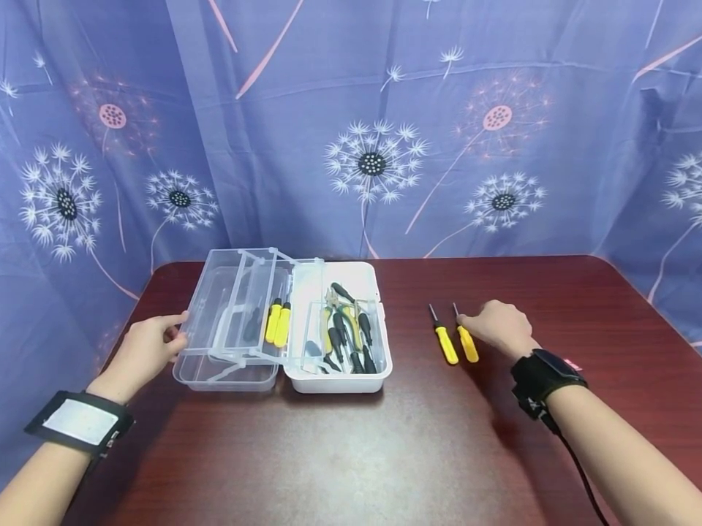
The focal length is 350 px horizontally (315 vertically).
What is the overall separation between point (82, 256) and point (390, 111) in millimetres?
518

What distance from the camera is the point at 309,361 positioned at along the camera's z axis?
0.577 meters

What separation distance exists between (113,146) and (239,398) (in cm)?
50.4

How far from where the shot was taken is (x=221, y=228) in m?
0.693

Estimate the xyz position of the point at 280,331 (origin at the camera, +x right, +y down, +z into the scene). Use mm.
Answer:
(-109, 118, 527)

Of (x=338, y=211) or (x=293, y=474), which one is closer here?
(x=293, y=474)

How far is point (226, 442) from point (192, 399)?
9.6 centimetres

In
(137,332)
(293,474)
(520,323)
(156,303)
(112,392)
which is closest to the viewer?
(112,392)

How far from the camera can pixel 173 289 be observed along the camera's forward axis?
0.714 m

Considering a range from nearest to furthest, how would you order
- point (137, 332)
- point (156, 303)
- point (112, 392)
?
point (112, 392)
point (137, 332)
point (156, 303)

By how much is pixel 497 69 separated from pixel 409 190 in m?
0.232

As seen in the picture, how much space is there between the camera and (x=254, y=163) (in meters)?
0.578

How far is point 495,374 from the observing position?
0.580m

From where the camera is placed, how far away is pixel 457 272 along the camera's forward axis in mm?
779

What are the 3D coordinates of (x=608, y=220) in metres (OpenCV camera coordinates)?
(0.502, -0.093, 0.748)

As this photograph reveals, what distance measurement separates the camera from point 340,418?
513 mm

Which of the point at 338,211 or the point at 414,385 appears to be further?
the point at 338,211

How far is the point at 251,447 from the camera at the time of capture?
469 millimetres

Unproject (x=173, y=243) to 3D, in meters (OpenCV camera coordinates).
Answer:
(-0.384, -0.046, 0.716)

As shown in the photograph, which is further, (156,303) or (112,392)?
(156,303)

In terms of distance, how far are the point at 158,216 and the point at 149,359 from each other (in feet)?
1.284

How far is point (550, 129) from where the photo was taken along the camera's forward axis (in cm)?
59.7

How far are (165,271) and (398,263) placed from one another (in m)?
0.521
